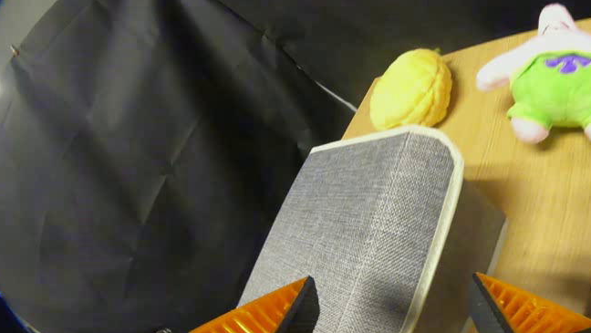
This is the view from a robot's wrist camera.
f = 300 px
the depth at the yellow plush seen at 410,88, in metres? The yellow plush seen at 410,88 sits about 0.434 metres away.
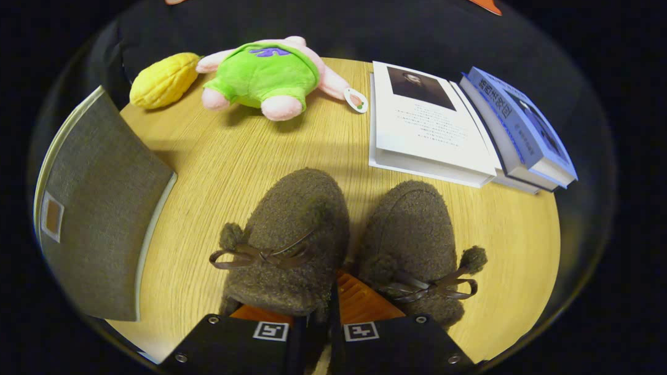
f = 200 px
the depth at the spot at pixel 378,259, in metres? The spot at pixel 378,259 sits about 0.116 metres away.
